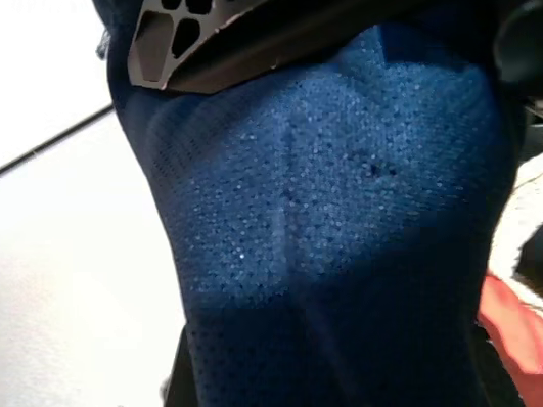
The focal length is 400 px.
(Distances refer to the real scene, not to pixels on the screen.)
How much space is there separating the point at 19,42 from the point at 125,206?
2.757ft

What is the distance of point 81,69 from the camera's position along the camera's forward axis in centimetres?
164.1

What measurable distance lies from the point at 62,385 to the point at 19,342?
0.695 ft

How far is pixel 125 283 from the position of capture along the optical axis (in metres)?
0.973

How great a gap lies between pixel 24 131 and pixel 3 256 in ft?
2.172

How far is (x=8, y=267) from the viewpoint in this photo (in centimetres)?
117.7

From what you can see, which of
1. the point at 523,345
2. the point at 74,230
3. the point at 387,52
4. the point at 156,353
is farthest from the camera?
the point at 74,230

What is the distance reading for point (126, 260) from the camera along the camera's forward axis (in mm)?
1034

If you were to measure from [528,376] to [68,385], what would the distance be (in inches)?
33.64

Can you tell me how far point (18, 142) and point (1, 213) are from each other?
380 mm

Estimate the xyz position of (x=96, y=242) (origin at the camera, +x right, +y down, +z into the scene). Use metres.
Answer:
(-0.492, 0.110, 1.124)

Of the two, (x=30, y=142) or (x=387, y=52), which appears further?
(x=30, y=142)

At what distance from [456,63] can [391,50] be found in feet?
0.041

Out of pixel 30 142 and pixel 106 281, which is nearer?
pixel 106 281

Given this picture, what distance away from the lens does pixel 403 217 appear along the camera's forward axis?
6.9cm

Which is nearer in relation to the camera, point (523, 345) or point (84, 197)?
point (523, 345)

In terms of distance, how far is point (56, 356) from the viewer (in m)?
0.879

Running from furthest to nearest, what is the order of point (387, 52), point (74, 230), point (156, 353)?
point (74, 230) > point (156, 353) > point (387, 52)

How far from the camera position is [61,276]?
3.493ft

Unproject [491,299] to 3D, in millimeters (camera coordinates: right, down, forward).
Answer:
(152, 66, 277)

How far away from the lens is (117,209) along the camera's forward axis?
1.217 m

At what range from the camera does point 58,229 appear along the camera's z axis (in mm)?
1233

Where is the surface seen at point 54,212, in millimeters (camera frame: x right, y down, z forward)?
(-718, 28, 1319)
